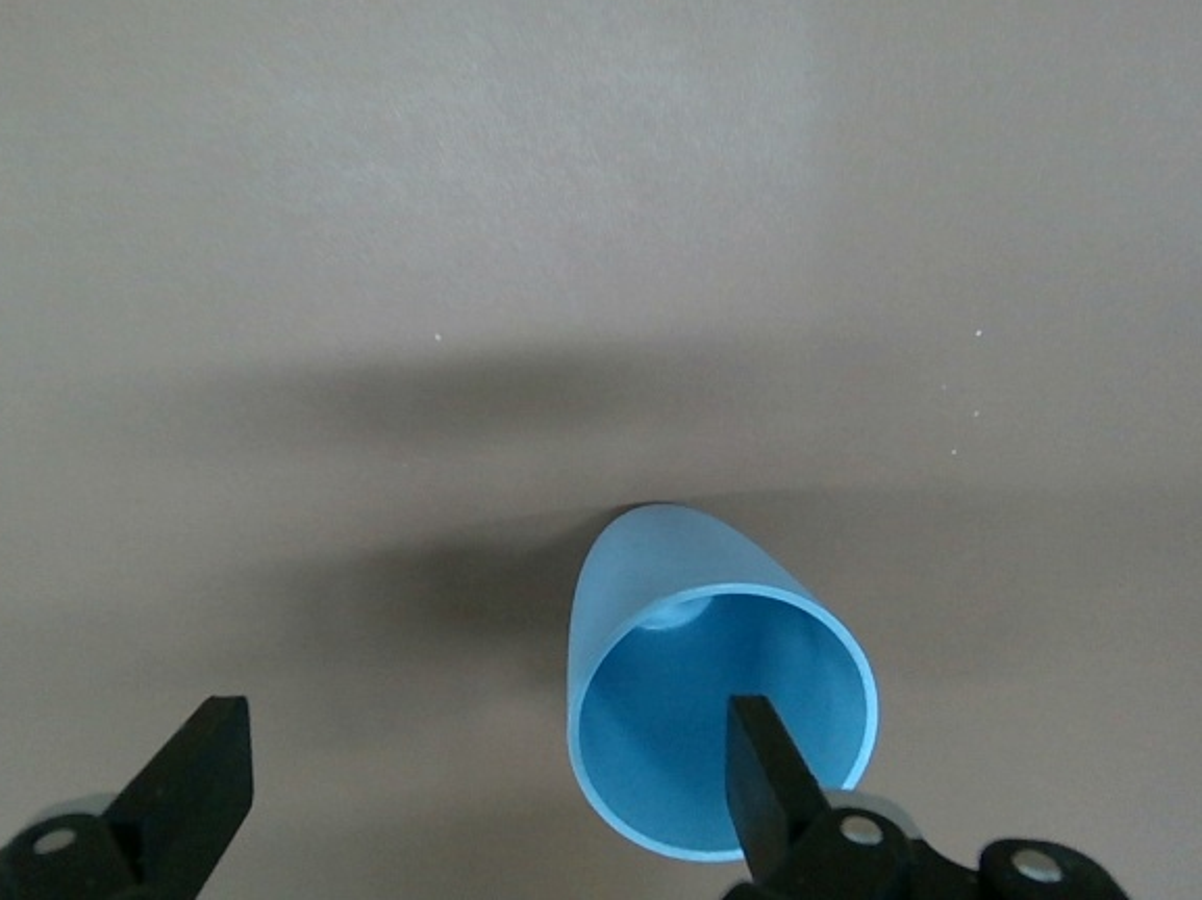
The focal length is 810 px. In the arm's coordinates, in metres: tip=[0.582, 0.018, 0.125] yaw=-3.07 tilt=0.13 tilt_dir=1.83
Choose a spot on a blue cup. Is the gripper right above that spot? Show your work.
Blue cup: at (690, 619)
Spot straight below the gripper: (504, 506)
Offset right in the picture ≈ 0.069 m
Offset up in the picture ≈ -0.046 m
Picture right, in the arm's axes = (cos(yaw), sin(yaw)) = (cos(-3.07), sin(-3.07)) = (-0.997, -0.072)
Picture up, in the arm's axes = (-sin(yaw), cos(yaw)) = (0.072, -0.997)
Move = offset right · picture right + offset up · picture up = 0.069 · (-0.997, -0.072) + (-0.046) · (0.072, -0.997) = (-0.072, 0.041) m
Goal = tip + move = (0.582, 0.018) + (-0.072, 0.041) = (0.510, 0.059) m
Length of the move = √((-0.072)² + 0.041²) = 0.083 m
Lined up (within 0.02 m)? 0.083 ≥ 0.02, so no
